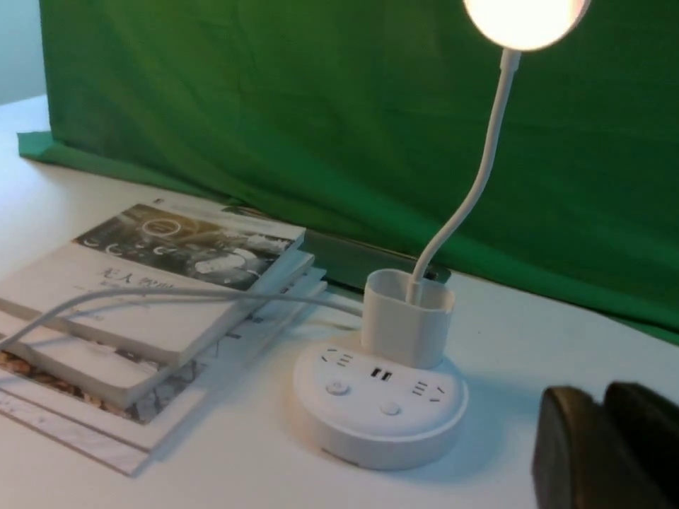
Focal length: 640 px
**Question:** Which is more close to camera, the spot at (85, 87) or the spot at (131, 392)?
**Answer:** the spot at (131, 392)

**Question:** Which is more close to camera, the spot at (318, 403) or the spot at (226, 199)?
**Answer:** the spot at (318, 403)

**Question:** Which is more close to camera, the spot at (429, 343) or the spot at (347, 227)?
**Answer:** the spot at (429, 343)

**Question:** I want to know how far the spot at (208, 358) is from the camera. [metres]
**Answer:** 0.521 m

**Question:** how far away is the spot at (318, 403) from the spot at (226, 199)
[metres]
**Answer:** 0.392 m

**Question:** How far does the spot at (347, 227) sit from the spot at (131, 392) in metres?
**Answer:** 0.328 m

**Question:** Any idea how far the spot at (85, 87) is from the spot at (429, 343) in metres?
**Answer:** 0.574 m

